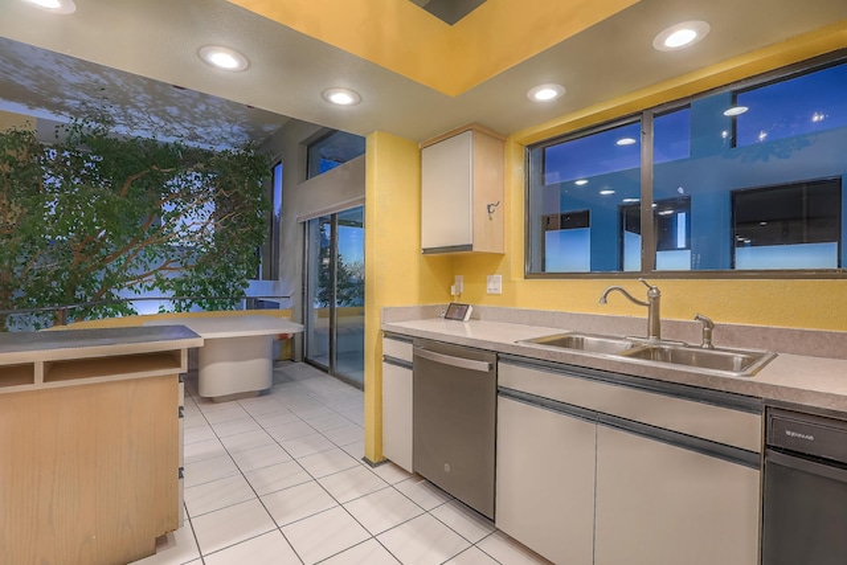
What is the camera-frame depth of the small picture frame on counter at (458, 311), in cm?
265.9
